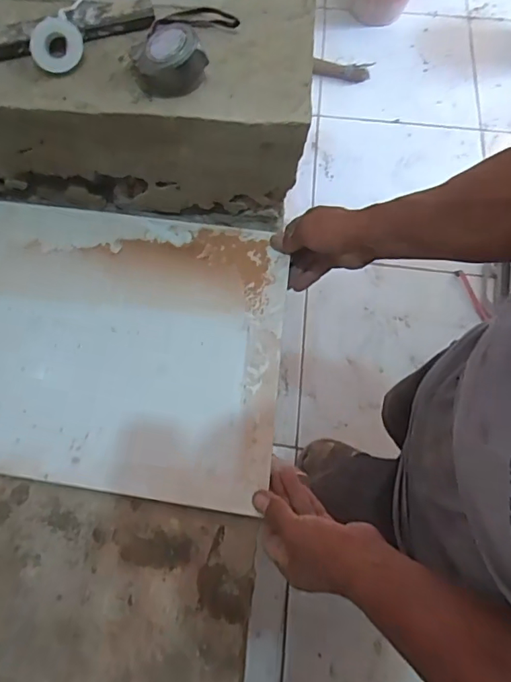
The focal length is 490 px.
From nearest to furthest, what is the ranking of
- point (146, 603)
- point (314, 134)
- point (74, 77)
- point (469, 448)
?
point (469, 448)
point (74, 77)
point (146, 603)
point (314, 134)

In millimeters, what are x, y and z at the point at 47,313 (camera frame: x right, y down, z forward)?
(-244, -33, 554)

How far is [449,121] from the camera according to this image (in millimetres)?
1528

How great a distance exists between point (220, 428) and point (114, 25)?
17.39 inches

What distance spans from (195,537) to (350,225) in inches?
13.81

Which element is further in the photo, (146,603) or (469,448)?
(146,603)

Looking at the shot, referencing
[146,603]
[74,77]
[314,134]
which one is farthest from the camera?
[314,134]

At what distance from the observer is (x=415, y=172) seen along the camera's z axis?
1.497 meters

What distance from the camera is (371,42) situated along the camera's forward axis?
62.23 inches

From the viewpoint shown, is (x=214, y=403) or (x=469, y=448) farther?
(x=214, y=403)

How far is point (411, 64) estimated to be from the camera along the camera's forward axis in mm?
1590

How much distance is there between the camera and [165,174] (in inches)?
20.53

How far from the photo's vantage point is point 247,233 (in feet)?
1.916

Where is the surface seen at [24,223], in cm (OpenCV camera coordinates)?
(-29.0, -14.7, 57.2)

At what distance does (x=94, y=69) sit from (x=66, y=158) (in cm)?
10.4

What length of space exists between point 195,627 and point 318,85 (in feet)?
5.032

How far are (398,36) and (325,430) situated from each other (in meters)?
1.333

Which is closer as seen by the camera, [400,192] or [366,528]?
[366,528]

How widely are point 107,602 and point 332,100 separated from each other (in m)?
1.501

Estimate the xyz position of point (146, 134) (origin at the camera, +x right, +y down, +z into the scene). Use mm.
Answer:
(-110, -209, 457)

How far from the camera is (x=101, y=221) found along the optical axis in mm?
579

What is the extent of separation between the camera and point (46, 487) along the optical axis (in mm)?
527

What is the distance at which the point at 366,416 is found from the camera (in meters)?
1.279
